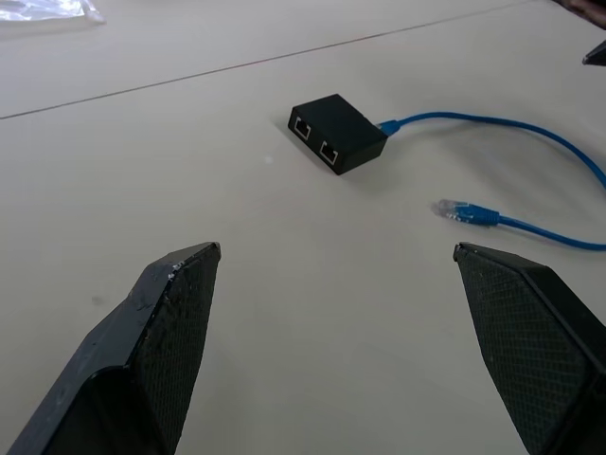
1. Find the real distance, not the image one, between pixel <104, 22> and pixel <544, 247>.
35.7 centimeters
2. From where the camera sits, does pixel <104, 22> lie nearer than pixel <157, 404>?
no
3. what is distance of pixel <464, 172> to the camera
26.7 centimeters
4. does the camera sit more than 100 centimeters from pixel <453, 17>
no
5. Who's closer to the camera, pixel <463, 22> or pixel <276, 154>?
pixel <276, 154>
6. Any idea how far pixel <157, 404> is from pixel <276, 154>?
19.2 centimeters
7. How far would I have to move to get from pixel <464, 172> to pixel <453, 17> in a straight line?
28.6 centimeters
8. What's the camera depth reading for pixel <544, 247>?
23.7 centimeters
